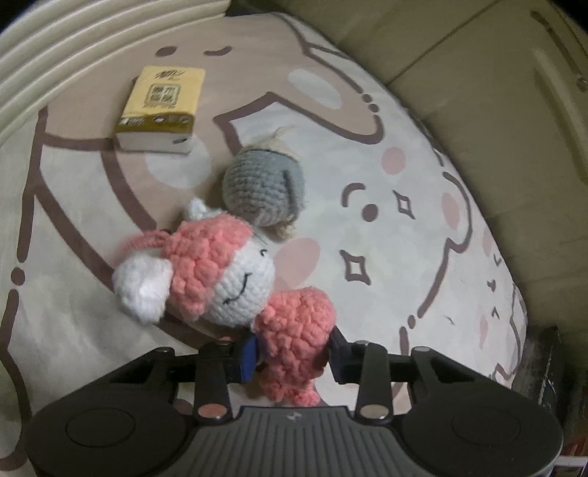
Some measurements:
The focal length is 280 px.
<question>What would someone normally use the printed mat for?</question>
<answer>It is normally laid over a surface to cover, protect or decorate it.</answer>
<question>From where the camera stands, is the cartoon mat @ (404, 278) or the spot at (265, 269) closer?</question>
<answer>spot at (265, 269)</answer>
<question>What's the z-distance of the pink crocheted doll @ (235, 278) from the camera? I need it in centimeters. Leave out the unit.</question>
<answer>11.7</answer>
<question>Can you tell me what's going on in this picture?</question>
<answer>A black gripper is at a pink crocheted item, with a pink and white knitted toy, a small grey knitted piece and a yellow box nearby on a mat with brown cartoon line drawings.</answer>
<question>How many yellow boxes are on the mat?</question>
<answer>Just one.</answer>
